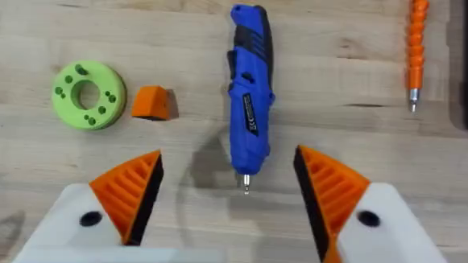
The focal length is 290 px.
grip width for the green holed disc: 91 mm
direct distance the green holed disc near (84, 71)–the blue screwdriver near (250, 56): 209 mm
